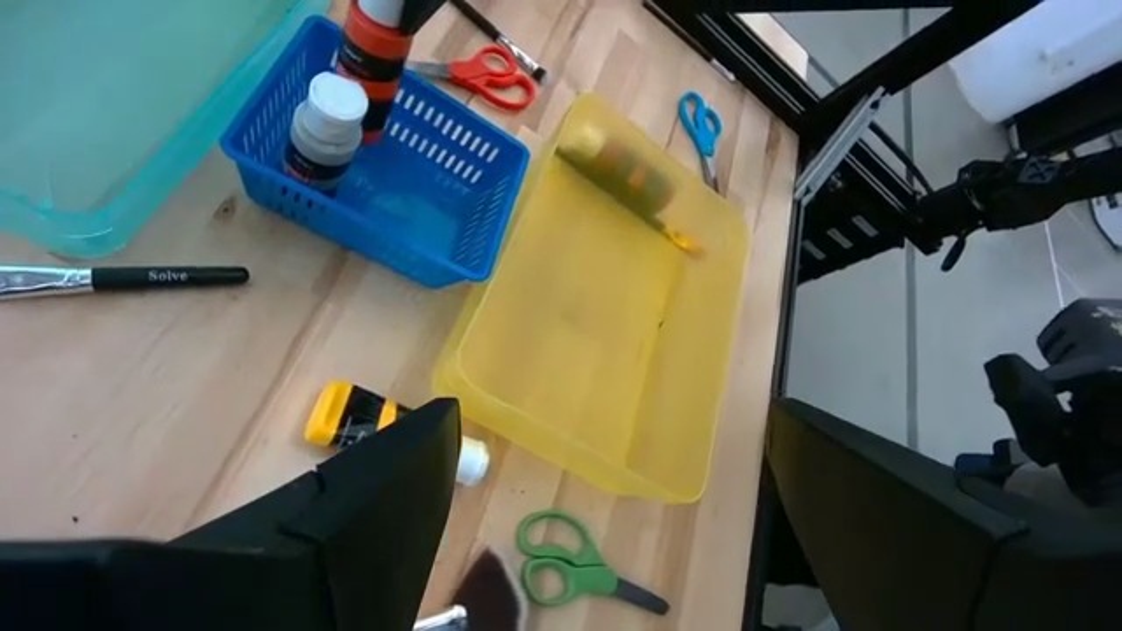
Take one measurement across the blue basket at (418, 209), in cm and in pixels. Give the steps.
Real size ~ 11.6 cm
Opposite edges: (334, 241), (431, 86)
Size in the image = sqrt((431 - 334)**2 + (241 - 86)**2) = 183 px
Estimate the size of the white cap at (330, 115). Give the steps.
Real size ~ 3.1 cm
Opposite edges: (321, 139), (345, 79)
Size in the image = sqrt((345 - 321)**2 + (139 - 79)**2) = 65 px
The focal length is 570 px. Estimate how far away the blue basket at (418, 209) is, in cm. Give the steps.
Depth = focal length * real size / size in the image = 570 * 11.6 / 183 = 36.1 cm
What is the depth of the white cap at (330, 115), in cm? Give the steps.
Depth = focal length * real size / size in the image = 570 * 3.1 / 65 = 27.2 cm
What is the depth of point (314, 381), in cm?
32.1
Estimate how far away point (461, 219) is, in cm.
40.3
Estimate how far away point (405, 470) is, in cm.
7.8
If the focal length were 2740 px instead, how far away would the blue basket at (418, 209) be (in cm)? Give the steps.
Depth = focal length * real size / size in the image = 2740 * 11.6 / 183 = 173.7 cm
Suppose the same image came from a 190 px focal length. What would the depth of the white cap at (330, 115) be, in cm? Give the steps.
Depth = focal length * real size / size in the image = 190 * 3.1 / 65 = 9.1 cm
